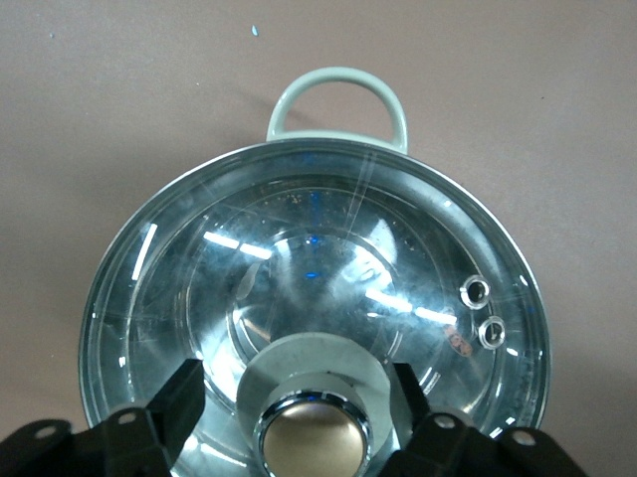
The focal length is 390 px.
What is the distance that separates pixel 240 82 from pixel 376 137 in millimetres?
117

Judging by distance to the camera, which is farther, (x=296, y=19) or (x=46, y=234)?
(x=46, y=234)

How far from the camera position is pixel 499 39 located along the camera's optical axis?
299 mm

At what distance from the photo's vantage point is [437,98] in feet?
1.00

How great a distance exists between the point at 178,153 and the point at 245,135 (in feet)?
0.18

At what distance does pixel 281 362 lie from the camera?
0.16 metres

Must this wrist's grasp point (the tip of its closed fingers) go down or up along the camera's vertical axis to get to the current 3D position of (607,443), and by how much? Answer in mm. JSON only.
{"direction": "down", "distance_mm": 122}

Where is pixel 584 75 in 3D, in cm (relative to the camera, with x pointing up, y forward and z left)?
(13.3, 30.3, -20.9)

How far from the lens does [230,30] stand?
29.8 cm

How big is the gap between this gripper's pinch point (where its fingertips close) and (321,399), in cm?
3.0

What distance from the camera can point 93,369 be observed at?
19.5 cm

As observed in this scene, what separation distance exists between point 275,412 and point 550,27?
1.119 feet

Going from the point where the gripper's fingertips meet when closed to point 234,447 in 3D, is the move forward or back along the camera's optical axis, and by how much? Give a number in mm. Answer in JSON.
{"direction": "forward", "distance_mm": 64}

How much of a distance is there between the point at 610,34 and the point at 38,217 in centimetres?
48.4

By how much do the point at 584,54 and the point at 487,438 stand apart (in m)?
0.32

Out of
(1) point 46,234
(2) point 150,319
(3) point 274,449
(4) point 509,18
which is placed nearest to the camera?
(3) point 274,449

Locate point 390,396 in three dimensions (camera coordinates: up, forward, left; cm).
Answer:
(-6.2, 15.4, -2.8)

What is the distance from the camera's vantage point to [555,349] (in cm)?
33.8

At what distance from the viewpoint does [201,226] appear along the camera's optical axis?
209 millimetres

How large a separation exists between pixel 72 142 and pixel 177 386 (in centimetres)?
27.2

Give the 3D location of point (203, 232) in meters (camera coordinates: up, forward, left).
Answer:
(0.006, 0.216, 0.066)

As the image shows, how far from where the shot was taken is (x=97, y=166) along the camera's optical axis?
314mm

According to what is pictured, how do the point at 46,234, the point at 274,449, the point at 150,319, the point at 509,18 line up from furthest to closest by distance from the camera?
the point at 46,234, the point at 509,18, the point at 150,319, the point at 274,449

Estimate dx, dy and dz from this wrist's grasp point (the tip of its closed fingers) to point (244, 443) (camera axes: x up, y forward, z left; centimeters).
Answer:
(-5.9, 6.6, 3.6)

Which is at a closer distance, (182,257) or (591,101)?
(182,257)

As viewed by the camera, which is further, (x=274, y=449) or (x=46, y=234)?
(x=46, y=234)

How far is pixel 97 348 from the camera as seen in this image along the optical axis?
0.19m
